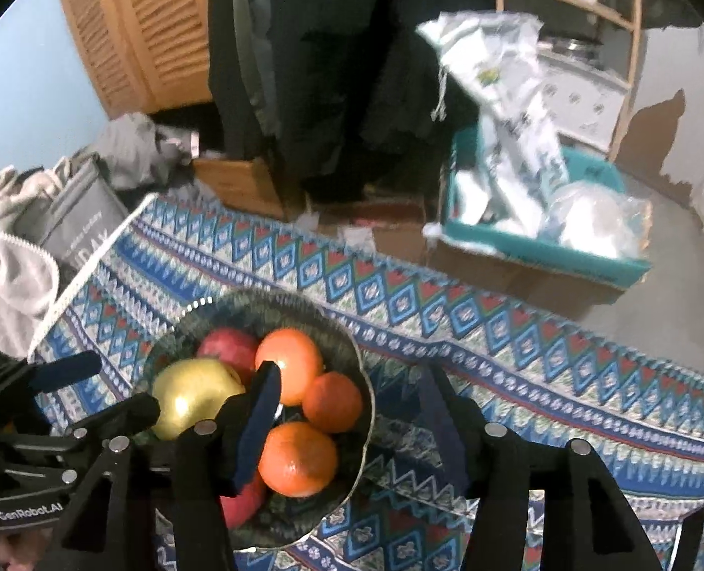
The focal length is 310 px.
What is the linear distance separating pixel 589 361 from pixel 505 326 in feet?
0.348

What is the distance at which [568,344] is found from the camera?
9.62 inches

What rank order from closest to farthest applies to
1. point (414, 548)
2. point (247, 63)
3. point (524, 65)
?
point (414, 548) < point (524, 65) < point (247, 63)

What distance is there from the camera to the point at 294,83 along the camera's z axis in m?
0.383

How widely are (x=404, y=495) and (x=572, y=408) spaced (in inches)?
7.12

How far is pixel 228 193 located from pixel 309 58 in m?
0.635

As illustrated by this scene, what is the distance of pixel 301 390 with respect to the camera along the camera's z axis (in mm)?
233

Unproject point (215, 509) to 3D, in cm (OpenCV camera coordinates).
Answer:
(-2.8, 4.6, 4.6)

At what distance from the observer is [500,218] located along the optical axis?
17.27 inches

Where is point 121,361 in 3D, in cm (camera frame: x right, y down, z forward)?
(-30.8, 9.9, 31.6)

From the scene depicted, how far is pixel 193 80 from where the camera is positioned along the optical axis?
559 millimetres

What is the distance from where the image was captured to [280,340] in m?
0.247

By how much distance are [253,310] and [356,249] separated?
13.4cm

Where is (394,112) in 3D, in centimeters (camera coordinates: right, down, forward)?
(7.5, -30.4, 47.6)

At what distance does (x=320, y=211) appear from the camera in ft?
2.596

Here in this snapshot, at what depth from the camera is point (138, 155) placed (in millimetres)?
623

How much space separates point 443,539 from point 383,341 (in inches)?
7.64

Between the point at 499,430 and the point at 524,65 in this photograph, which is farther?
the point at 524,65

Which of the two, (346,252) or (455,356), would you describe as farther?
(346,252)

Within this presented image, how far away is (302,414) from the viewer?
25.1cm

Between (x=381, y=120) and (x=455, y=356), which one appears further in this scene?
(x=381, y=120)

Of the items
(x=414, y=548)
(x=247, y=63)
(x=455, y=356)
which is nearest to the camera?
(x=414, y=548)

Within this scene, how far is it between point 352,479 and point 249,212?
0.885m
